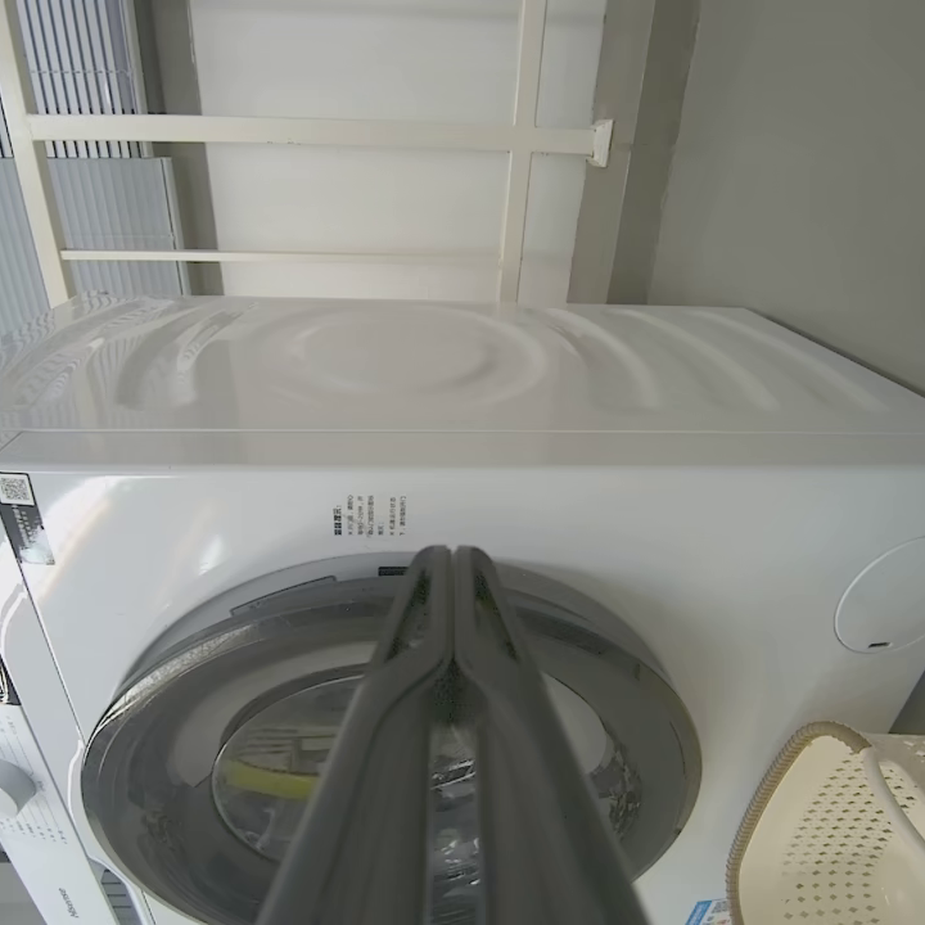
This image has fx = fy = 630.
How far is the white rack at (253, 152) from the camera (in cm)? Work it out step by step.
Actual size ~ 90.9 cm
Edge pixels: (13, 152), (608, 152)
Size in the image = 608 - 13 = 595 px
Distance = focal length * actual size / size in the image = 630 * 90.9 / 595 = 96.2 cm
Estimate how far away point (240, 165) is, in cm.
107.1
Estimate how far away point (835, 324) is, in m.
0.592
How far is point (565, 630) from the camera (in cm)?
36.3
